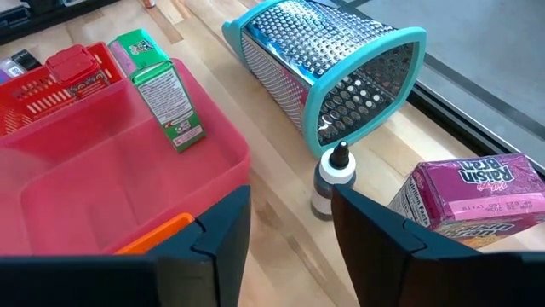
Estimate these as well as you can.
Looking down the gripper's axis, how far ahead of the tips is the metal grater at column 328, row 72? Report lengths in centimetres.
15.1 cm from the fingertips.
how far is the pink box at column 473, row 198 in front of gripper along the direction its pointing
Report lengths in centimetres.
Roughly 4.9 cm ahead of the tips.
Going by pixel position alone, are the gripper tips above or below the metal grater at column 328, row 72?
The gripper tips appear below the metal grater at column 328, row 72 in the image.
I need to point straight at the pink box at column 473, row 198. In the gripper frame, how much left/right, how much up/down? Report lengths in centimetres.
Go 11.1 cm right and 2.8 cm down.
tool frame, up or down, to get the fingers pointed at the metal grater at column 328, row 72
Move up.
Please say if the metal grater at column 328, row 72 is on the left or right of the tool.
From what I can see, right.
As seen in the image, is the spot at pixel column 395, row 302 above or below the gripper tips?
In the image, the spot at pixel column 395, row 302 is below the gripper tips.
